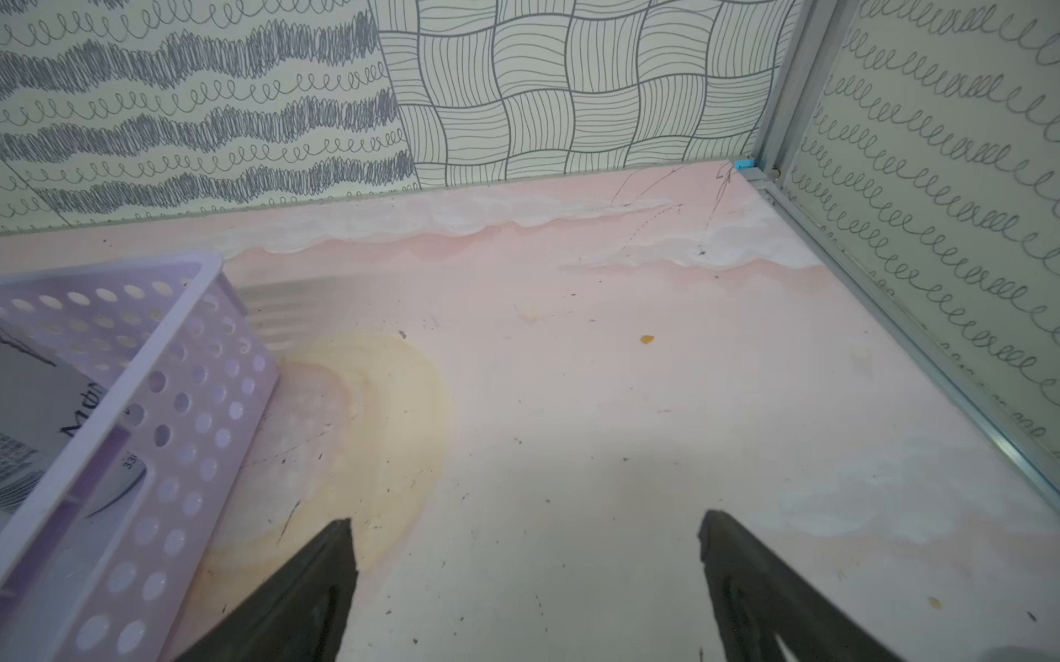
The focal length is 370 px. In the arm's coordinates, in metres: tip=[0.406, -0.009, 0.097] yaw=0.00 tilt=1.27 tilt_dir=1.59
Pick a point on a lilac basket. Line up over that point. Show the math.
Lilac basket: at (116, 553)
Spot straight below the gripper: (540, 611)
Gap right in the image ≈ -0.150 m
Gap up in the image ≈ 0.009 m
Image right, in the arm's axes = (cos(yaw), sin(yaw)) = (cos(0.00), sin(0.00)) = (1.000, 0.000)
Image up, in the arm's axes = (-sin(yaw), cos(yaw)) = (0.000, 1.000)
Move = gap right × image right + gap up × image up = -0.150 × (1.000, 0.000) + 0.009 × (0.000, 1.000) = (-0.150, 0.009) m
Goal = tip + move = (0.406, -0.009) + (-0.150, 0.009) = (0.256, 0.000) m
Length of the move = √((-0.150)² + 0.009²) = 0.150 m
Already lined up (within 0.02 m)? 0.150 ≥ 0.02, so no
